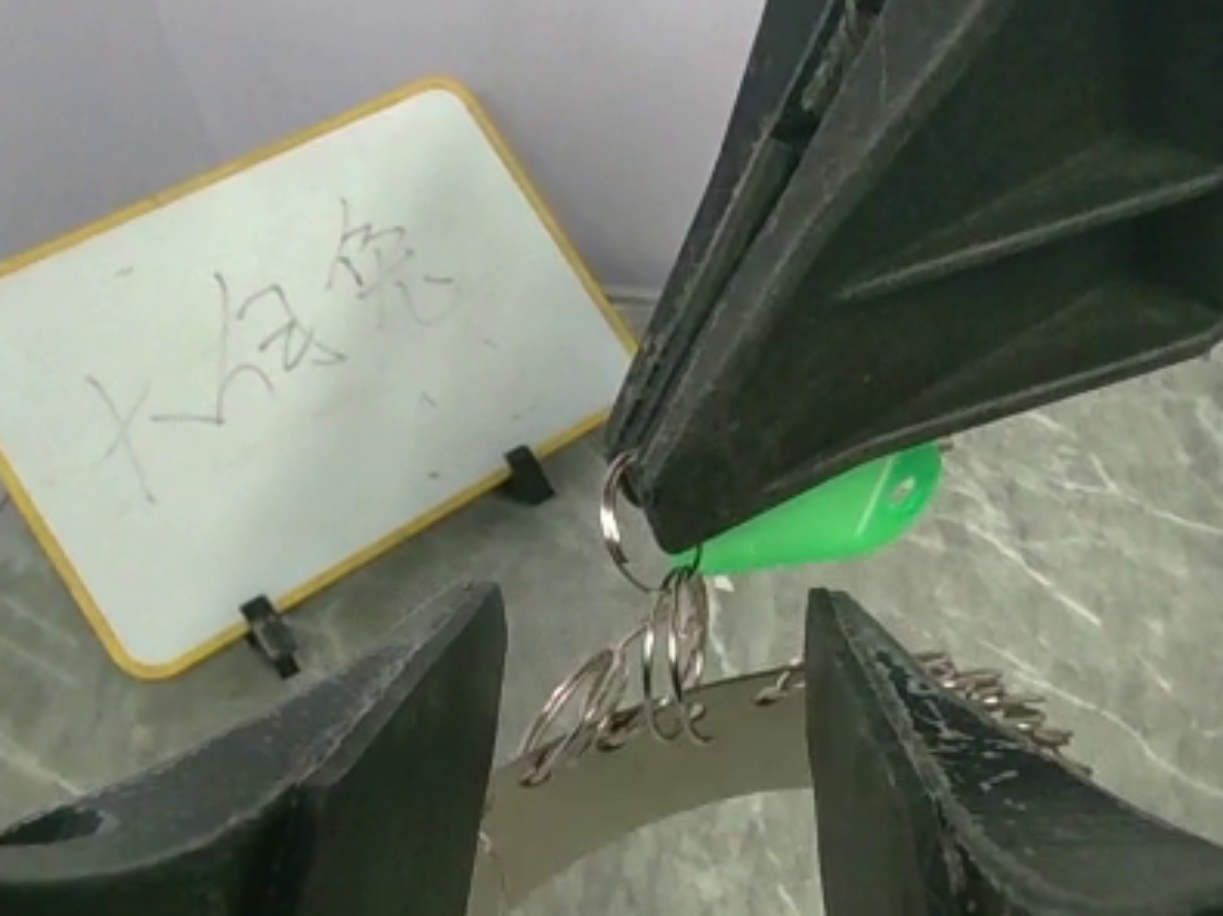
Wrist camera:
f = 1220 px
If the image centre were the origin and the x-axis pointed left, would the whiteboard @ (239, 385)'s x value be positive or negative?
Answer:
positive
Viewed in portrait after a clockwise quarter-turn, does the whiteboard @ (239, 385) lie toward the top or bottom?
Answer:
top
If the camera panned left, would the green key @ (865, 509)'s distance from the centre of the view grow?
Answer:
yes
